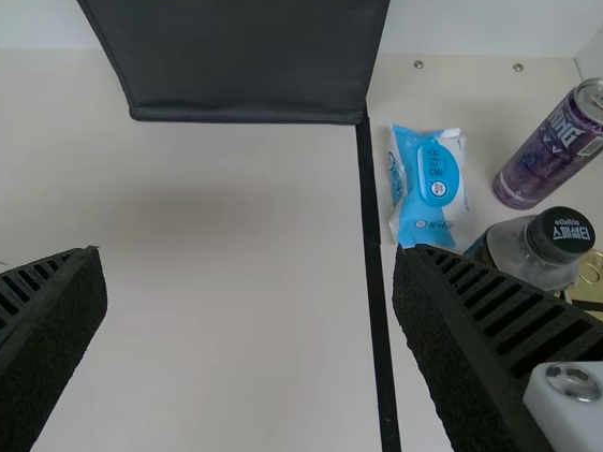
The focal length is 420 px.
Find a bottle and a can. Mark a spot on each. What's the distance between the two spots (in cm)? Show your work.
Bottle: at (538, 249), depth ≈ 30.4 cm
Can: at (585, 122), depth ≈ 35.6 cm
Gap across the image ≈ 12.9 cm
Depth gap = 35.6 - 30.4 = 5.2 cm
Straight-line distance = sqrt(gap across the image^2 + depth gap^2) = sqrt(12.9^2 + 5.2^2) = 13.9 cm
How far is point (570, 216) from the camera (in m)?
0.299
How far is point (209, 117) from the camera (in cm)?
53.3
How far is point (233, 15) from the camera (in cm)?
40.2
